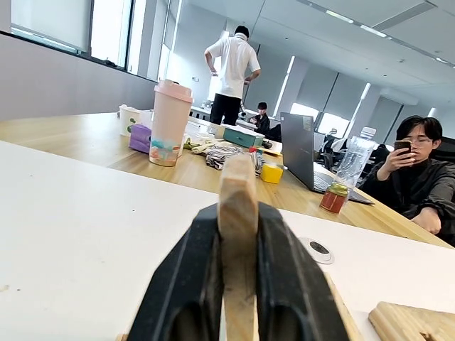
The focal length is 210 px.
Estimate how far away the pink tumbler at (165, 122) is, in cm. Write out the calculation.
True span ≈ 7.3 cm
Opposite edges: (152, 121), (186, 125)
Span in pixels = √((186 - 152)² + (125 - 121)²) = 34 px
Depth = focal length · true span / span in pixels = 210 · 7.3 / 34 = 45.1 cm
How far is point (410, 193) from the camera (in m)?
1.05
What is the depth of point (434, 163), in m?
1.01
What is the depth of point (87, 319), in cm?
14.8
